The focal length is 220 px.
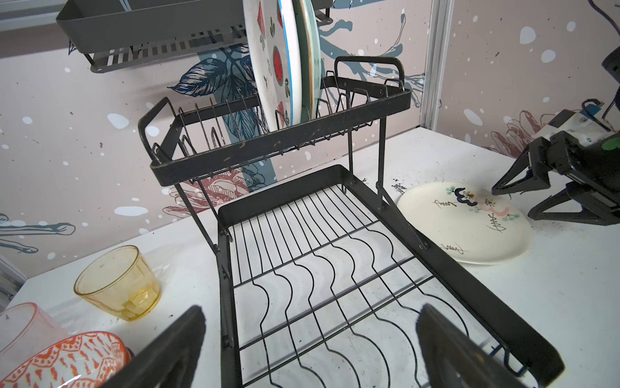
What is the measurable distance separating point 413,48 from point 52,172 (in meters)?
0.943

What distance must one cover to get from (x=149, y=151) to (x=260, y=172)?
0.450m

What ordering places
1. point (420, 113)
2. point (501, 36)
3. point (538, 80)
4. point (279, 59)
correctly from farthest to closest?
point (420, 113)
point (501, 36)
point (538, 80)
point (279, 59)

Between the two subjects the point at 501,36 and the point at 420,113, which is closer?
the point at 501,36

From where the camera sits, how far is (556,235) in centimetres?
34.7

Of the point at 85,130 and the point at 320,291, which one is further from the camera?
the point at 85,130

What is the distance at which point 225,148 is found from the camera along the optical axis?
18.5 centimetres

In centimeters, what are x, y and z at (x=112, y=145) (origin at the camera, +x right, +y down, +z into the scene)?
(-42.8, -9.0, 47.4)

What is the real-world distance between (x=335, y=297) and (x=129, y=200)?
1.760 ft

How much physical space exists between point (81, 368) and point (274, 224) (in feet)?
0.977

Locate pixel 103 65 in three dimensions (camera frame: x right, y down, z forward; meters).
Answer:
(-0.297, -0.167, 0.314)

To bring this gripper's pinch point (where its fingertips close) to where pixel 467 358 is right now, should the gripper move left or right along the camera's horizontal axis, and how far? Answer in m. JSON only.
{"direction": "right", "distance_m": 0.047}

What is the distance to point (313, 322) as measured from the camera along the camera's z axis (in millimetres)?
284

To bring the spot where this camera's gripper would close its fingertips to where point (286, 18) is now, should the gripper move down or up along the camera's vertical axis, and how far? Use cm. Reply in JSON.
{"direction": "up", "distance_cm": 17.0}

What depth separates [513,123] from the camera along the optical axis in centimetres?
55.4

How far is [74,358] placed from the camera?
23.2 cm

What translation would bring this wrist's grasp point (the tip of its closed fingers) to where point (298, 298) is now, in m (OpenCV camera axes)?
(-0.014, 0.095, 0.219)

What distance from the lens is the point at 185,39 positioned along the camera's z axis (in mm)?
336

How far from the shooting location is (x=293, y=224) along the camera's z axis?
439mm

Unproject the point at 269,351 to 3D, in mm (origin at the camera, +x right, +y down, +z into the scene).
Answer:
(-48, 184, 263)

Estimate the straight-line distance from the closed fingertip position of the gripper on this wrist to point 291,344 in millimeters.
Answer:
216

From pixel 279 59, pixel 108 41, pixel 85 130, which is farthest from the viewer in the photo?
pixel 85 130

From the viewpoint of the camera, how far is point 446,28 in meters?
0.621

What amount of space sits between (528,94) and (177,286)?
84.6cm

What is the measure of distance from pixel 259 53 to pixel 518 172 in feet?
1.351

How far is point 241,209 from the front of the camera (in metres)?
0.456
